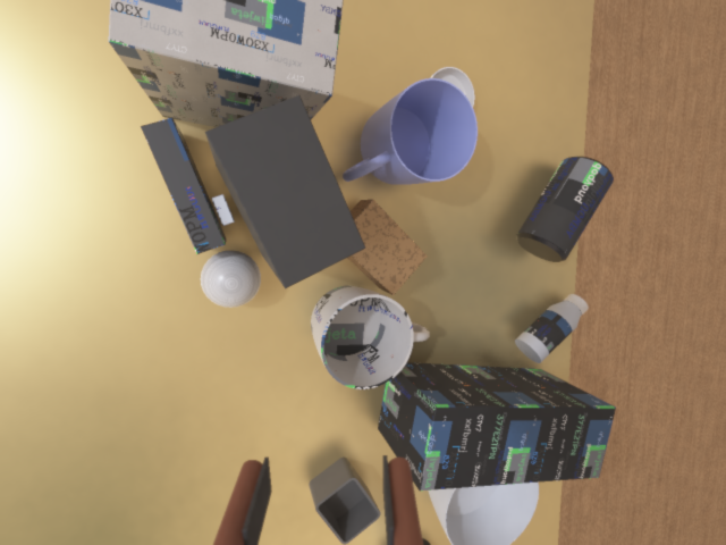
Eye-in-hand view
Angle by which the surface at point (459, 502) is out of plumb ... 90 deg
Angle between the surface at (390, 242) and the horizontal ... 0 deg
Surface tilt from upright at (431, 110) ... 2 deg
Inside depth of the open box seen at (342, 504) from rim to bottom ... 3.8 centimeters
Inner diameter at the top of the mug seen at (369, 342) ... 9.1 centimeters
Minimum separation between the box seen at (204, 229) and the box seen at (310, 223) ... 1.8 centimeters
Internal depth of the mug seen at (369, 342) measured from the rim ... 7.4 centimeters
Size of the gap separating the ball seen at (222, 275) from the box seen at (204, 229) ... 0.8 centimeters
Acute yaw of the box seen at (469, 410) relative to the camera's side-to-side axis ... 10 deg
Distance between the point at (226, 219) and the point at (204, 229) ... 2.1 centimeters
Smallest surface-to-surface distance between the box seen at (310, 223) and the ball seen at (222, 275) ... 0.9 centimeters
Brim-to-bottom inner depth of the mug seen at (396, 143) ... 9.0 centimeters
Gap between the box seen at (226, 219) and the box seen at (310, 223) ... 0.7 centimeters
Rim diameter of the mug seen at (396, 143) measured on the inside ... 8.9 centimeters
